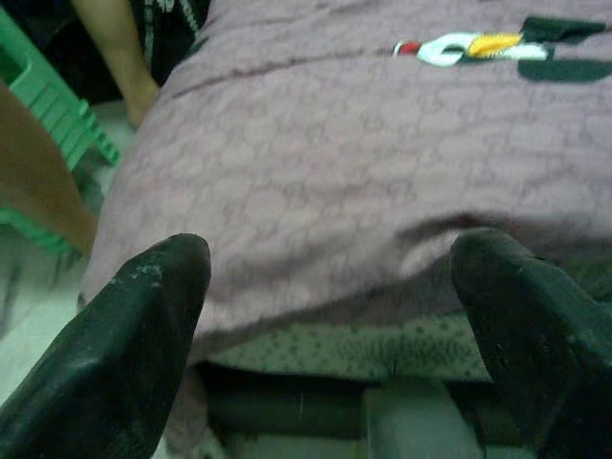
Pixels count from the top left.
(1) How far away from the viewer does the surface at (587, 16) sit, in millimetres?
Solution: 294 mm.
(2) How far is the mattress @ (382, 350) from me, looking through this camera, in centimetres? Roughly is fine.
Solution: Roughly 31 cm.
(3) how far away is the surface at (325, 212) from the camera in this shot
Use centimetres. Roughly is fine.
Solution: 19 cm from the camera.
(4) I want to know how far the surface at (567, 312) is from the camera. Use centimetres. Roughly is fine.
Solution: That's 6 cm.
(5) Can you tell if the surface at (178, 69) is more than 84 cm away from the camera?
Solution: no
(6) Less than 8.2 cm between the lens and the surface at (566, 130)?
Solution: no
